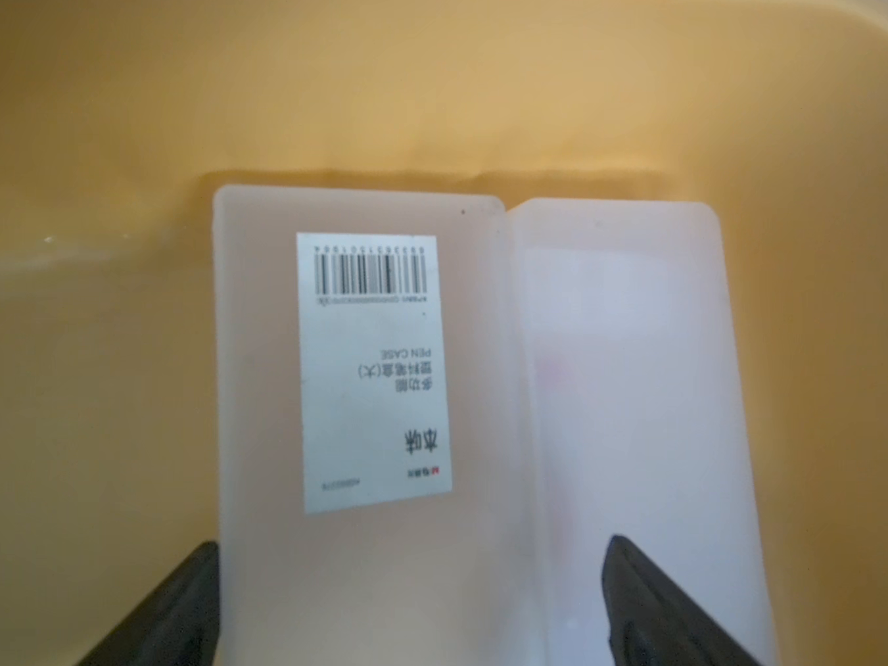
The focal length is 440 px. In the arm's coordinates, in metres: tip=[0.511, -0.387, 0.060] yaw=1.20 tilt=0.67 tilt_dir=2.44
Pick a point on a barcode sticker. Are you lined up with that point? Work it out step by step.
Barcode sticker: at (369, 279)
Spot straight below the gripper: (413, 555)
Gap right in the picture ≈ -0.011 m
Gap up in the picture ≈ 0.056 m
Picture right, in the arm's axes = (cos(yaw), sin(yaw)) = (cos(1.20), sin(1.20)) = (0.362, 0.932)
Picture up, in the arm's axes = (-sin(yaw), cos(yaw)) = (-0.932, 0.362)
Move = gap right × picture right + gap up × picture up = -0.011 × (0.362, 0.932) + 0.056 × (-0.932, 0.362) = (-0.056, 0.010) m
New position = tip + move = (0.511, -0.387) + (-0.056, 0.010) = (0.455, -0.377) m
Length of the move = √((-0.056)² + 0.010²) = 0.057 m
Lined up (within 0.02 m)? 0.057 ≥ 0.02, so no
